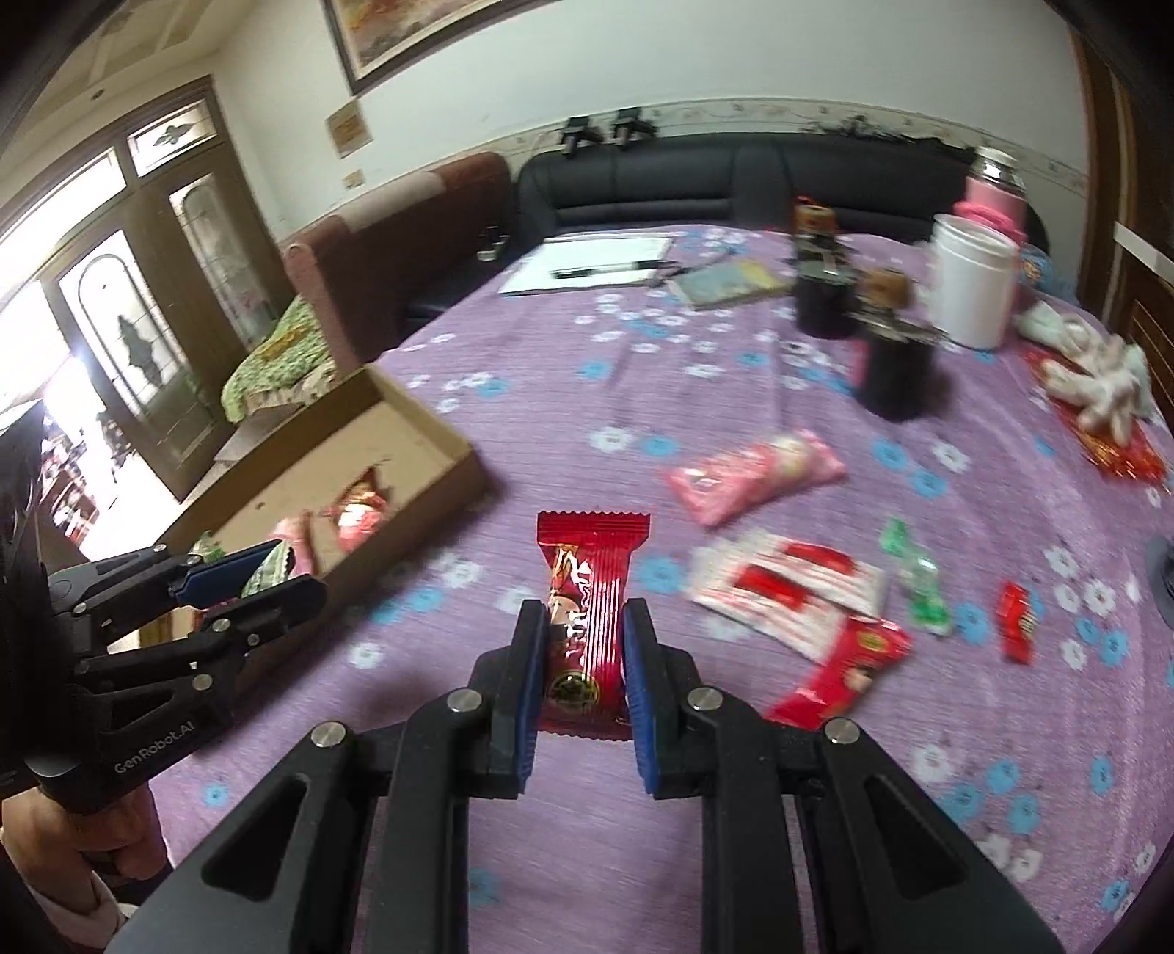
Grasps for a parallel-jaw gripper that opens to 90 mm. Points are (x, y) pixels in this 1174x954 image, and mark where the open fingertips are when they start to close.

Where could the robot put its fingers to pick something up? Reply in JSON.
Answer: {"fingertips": [[734, 442], [790, 520]]}

